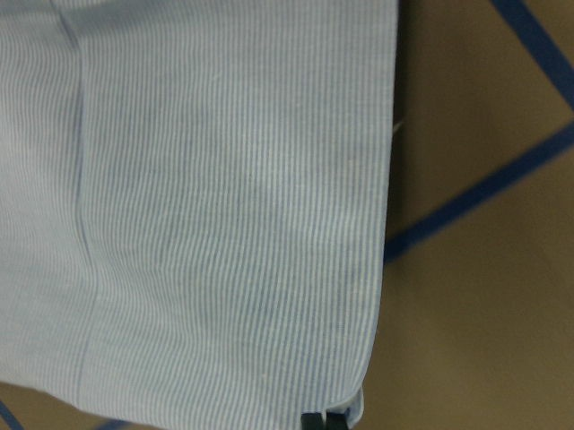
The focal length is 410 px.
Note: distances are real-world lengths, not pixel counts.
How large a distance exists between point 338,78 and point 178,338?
14.5cm

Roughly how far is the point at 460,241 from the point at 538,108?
0.07 metres

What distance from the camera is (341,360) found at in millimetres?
175

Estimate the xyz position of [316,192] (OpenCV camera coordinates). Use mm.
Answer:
(12, -9, 182)

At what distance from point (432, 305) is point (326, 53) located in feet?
0.43

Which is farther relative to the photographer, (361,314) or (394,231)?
(394,231)

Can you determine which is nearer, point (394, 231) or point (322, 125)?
point (322, 125)

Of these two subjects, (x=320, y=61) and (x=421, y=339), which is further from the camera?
(x=421, y=339)

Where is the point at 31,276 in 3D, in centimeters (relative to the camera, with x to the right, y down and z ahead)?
(-14.9, 3.7, 24.1)

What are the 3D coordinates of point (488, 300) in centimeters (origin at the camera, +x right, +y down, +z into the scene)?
(9.7, 4.2, 20.1)

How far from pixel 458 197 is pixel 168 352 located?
0.16 m

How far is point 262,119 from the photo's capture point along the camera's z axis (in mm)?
188

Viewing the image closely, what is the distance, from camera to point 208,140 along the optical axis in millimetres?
197

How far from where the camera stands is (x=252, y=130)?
0.620 feet

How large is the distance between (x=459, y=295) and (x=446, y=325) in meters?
0.02

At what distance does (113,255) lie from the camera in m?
0.21

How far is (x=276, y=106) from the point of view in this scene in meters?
0.19

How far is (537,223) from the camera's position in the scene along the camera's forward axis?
0.623 ft

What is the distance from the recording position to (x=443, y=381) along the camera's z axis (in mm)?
212

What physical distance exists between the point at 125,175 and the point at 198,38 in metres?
0.07

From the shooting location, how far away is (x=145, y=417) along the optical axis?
205 mm
